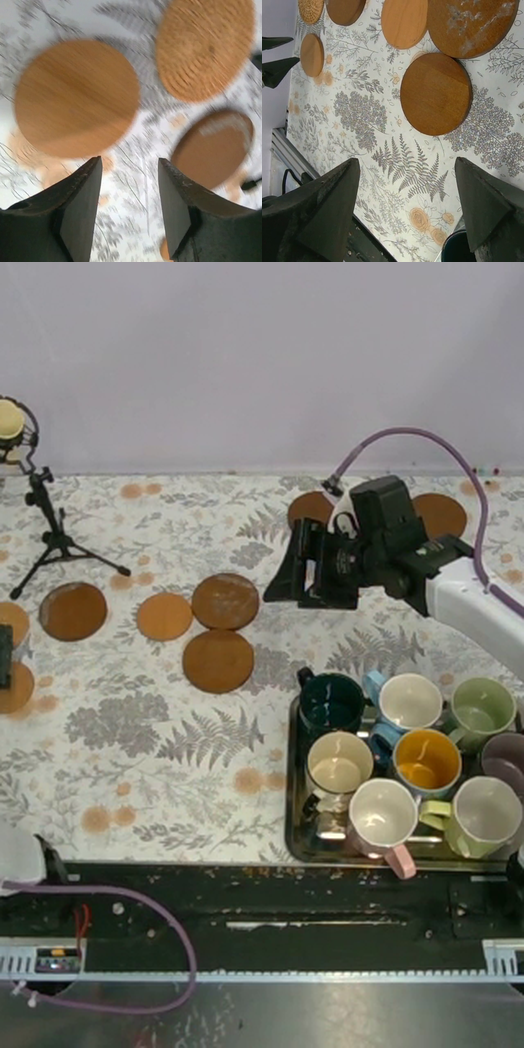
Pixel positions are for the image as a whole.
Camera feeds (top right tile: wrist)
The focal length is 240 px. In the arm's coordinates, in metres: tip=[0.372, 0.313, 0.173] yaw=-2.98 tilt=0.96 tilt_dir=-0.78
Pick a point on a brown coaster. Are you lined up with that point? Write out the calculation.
Brown coaster: pixel (436, 93)
Spot straight below the gripper: (500, 132)
Gap right in the image ≈ -0.081 m
Gap up in the image ≈ 0.047 m
Image right, in the arm's axes = (cos(yaw), sin(yaw)) = (cos(-2.98), sin(-2.98)) = (-0.987, -0.161)
Image up, in the arm's axes = (-sin(yaw), cos(yaw)) = (0.161, -0.987)
Move = gap right * image right + gap up * image up = -0.081 * (-0.987, -0.161) + 0.047 * (0.161, -0.987) = (0.088, -0.033) m
New position = tip + move = (0.372, 0.313) + (0.088, -0.033) = (0.460, 0.280) m
Distance to move = sqrt(0.088^2 + (-0.033)^2) = 0.094 m
Lined up (within 0.02 m)? 0.094 >= 0.02, so no
